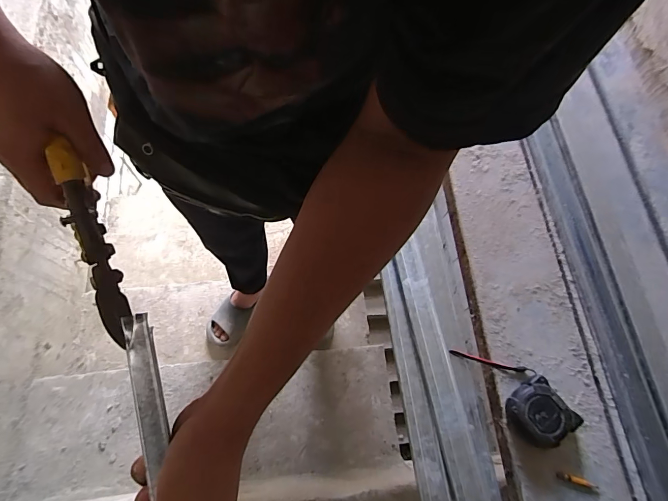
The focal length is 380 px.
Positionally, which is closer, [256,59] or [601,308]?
[256,59]

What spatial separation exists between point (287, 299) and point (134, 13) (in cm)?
22.7

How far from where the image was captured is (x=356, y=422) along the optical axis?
3.320ft

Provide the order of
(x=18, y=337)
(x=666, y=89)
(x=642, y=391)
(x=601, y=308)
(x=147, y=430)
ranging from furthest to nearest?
(x=666, y=89), (x=18, y=337), (x=601, y=308), (x=642, y=391), (x=147, y=430)

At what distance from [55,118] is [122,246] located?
1300 mm

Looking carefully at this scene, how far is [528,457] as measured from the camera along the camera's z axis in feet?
1.82

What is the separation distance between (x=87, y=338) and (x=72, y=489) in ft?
1.49

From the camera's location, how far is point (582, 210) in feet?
2.35

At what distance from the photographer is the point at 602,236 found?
704 millimetres

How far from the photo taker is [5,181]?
3.078 feet

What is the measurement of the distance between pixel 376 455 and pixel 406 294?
0.53 metres

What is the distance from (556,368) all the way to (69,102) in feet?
2.36

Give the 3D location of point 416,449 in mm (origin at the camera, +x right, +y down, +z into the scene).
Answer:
(130, 315, 592)

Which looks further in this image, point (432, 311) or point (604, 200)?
point (604, 200)

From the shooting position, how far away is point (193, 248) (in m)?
1.48

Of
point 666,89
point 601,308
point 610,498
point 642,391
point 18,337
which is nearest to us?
point 610,498

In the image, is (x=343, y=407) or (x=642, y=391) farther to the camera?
(x=343, y=407)

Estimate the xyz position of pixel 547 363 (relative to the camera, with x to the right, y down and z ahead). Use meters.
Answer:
(0.340, 0.183, 0.615)

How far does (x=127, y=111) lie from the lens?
42.8 centimetres

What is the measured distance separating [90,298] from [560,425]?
1.32m

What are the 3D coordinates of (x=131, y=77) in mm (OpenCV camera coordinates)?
(-216, -184, 398)

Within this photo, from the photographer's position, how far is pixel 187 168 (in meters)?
0.44

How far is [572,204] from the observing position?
728 mm
